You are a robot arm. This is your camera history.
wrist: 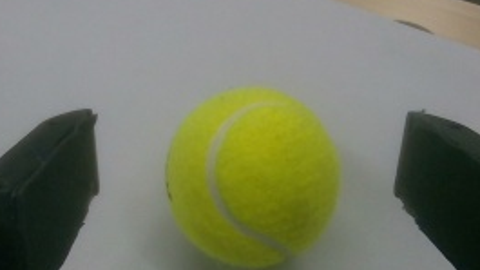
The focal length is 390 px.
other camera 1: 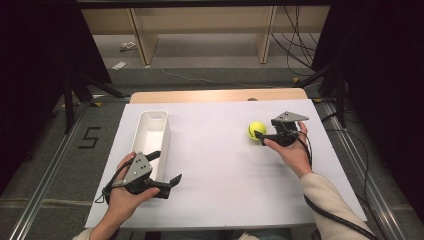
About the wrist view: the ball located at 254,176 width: 6.1 cm
